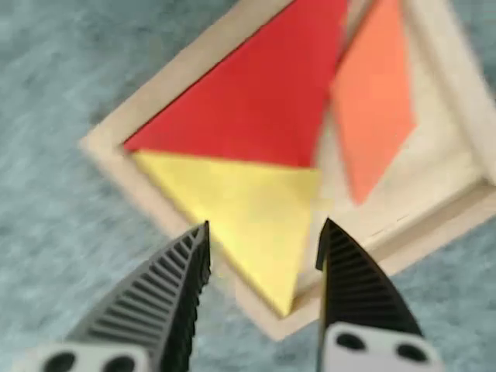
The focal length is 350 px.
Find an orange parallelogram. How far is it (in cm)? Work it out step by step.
Location: (372, 101)
Opposite edges: (333, 105), (410, 97)
Span in pixels = sqrt((410 - 333)**2 + (105 - 97)**2) = 77 px
Physical span ~ 2.7 cm
Depth = focal length * physical span / span in pixels = 350 * 2.7 / 77 = 12.3 cm
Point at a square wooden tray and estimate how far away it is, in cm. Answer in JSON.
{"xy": [97, 148], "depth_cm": 12.7}
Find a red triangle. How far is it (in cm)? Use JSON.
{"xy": [256, 101], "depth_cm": 12.1}
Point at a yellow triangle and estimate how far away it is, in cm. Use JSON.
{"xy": [248, 210], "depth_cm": 13.5}
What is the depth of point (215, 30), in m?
0.111
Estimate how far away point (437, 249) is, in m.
0.146
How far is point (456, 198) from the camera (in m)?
0.140
